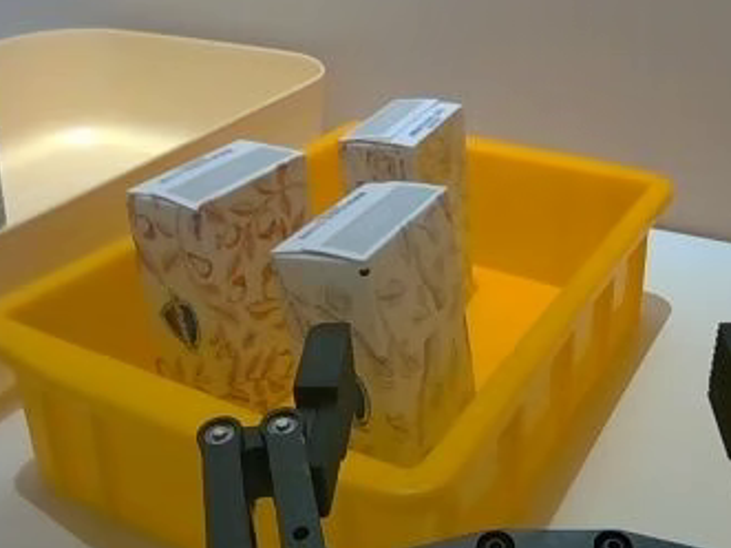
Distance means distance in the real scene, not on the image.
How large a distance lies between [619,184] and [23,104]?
434 millimetres

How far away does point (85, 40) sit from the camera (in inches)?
25.24

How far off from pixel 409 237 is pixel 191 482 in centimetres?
10.0

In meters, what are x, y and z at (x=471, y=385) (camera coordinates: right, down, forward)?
(0.041, 0.042, 0.332)

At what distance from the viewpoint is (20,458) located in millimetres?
356

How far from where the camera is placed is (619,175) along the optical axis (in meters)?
0.400

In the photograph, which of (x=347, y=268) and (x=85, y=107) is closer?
(x=347, y=268)

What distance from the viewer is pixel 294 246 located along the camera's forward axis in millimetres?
276

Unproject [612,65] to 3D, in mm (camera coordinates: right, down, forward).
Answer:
(143, -120, 480)

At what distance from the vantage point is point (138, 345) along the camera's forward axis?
36.7 centimetres

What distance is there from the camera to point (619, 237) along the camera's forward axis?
0.344 metres

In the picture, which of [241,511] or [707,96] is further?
[707,96]

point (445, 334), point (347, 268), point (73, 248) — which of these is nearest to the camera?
point (347, 268)

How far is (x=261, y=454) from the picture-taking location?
6.10 inches

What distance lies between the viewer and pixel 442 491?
0.227 meters

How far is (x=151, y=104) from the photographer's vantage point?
641mm

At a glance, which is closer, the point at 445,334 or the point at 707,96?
the point at 445,334

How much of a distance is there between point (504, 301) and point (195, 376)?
166mm

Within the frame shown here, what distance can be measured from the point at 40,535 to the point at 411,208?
16.9 cm

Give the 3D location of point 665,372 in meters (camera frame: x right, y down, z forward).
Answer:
(0.135, 0.045, 0.383)

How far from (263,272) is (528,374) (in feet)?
0.387

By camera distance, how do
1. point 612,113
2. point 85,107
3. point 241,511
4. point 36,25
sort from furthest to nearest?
1. point 36,25
2. point 85,107
3. point 612,113
4. point 241,511

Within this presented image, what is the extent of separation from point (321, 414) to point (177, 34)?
52.9 centimetres
